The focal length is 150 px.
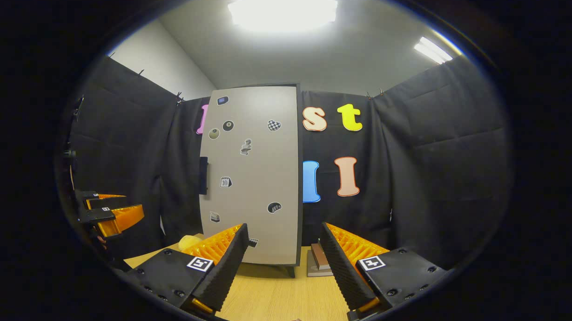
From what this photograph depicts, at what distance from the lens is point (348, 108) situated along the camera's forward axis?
3.267 feet

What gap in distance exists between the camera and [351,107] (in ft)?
3.27

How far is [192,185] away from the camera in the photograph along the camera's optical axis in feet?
2.88

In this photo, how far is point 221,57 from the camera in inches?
64.38

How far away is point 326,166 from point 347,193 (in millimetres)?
252

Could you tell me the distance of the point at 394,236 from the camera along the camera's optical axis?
0.63m

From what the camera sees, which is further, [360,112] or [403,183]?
[360,112]

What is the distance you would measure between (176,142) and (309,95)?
1090mm

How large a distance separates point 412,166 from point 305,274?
92.1 centimetres

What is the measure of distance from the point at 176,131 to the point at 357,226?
1553 millimetres

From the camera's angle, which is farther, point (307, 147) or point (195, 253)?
point (307, 147)

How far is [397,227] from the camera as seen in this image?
0.64 metres

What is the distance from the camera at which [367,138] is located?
949mm

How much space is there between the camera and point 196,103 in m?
1.01

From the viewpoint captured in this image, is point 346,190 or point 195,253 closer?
point 195,253

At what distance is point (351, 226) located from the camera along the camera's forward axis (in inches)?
33.27

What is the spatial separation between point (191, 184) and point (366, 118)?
1392mm

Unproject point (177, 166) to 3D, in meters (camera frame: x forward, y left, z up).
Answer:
(0.884, 0.802, -0.041)

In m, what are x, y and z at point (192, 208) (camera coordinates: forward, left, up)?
(0.851, 0.657, -0.380)

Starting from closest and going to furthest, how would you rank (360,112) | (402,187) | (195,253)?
(195,253)
(402,187)
(360,112)

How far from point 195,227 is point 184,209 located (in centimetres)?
17.1

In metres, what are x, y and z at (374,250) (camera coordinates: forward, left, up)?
(0.078, -0.067, -0.076)

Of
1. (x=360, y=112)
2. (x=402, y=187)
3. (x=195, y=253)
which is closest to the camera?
(x=195, y=253)
